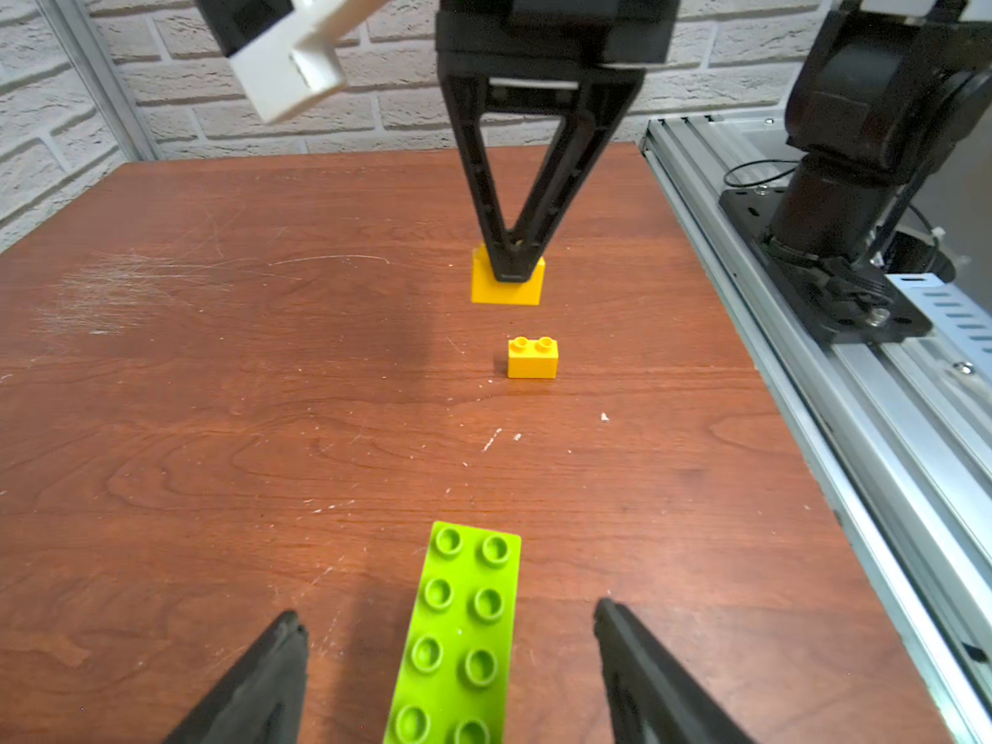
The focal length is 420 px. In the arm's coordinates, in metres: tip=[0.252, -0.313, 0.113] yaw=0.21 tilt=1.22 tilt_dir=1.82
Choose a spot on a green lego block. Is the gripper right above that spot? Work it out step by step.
Green lego block: pixel (454, 673)
Where the gripper would land: (468, 653)
Error right in the picture ~ -0.004 m
Error up in the picture ~ -0.004 m
Picture right, in the arm's axes = (cos(yaw), sin(yaw)) = (cos(0.21), sin(0.21)) = (0.978, 0.208)
Picture up, in the arm's axes = (-sin(yaw), cos(yaw)) = (-0.208, 0.978)
Move = error right * picture right + error up * picture up = -0.004 * (0.978, 0.208) + (-0.004) * (-0.208, 0.978) = (-0.003, -0.005) m
Target = tip + move = (0.252, -0.313) + (-0.003, -0.005) = (0.249, -0.318) m
Length of the move = sqrt((-0.003)**2 + (-0.005)**2) = 0.006 m
Lined up (within 0.02 m)? 0.006 < 0.02, so yes
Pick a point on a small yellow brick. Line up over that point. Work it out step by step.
Small yellow brick: pixel (533, 358)
Where the gripper would land: (468, 653)
Error right in the picture ~ 0.040 m
Error up in the picture ~ 0.163 m
Picture right, in the arm's axes = (cos(yaw), sin(yaw)) = (cos(0.21), sin(0.21)) = (0.978, 0.208)
Picture up, in the arm's axes = (-sin(yaw), cos(yaw)) = (-0.208, 0.978)
Move = error right * picture right + error up * picture up = 0.040 * (0.978, 0.208) + 0.163 * (-0.208, 0.978) = (0.005, 0.168) m
Target = tip + move = (0.252, -0.313) + (0.005, 0.168) = (0.257, -0.145) m
Length of the move = sqrt(0.005**2 + 0.168**2) = 0.168 m
Lined up before the move (within 0.02 m)? 0.168 >= 0.02, so no
